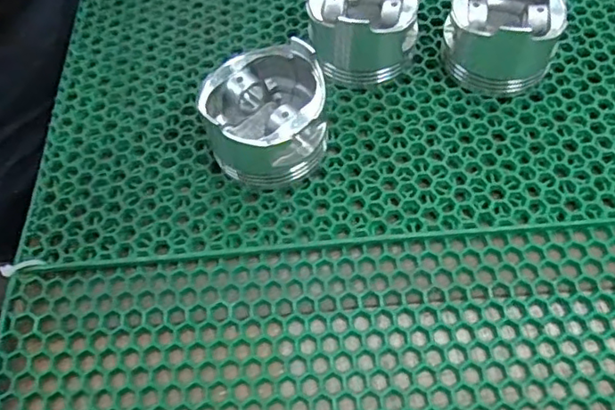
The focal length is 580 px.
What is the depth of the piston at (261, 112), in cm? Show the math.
Endpoints: (262, 47), (261, 188)
True size ≈ 8.5 cm
Size in the image = √((262 − 261)² + (188 − 47)²) = 141 px
Depth = focal length × true size / size in the image = 580 × 8.5 / 141 = 35.0 cm
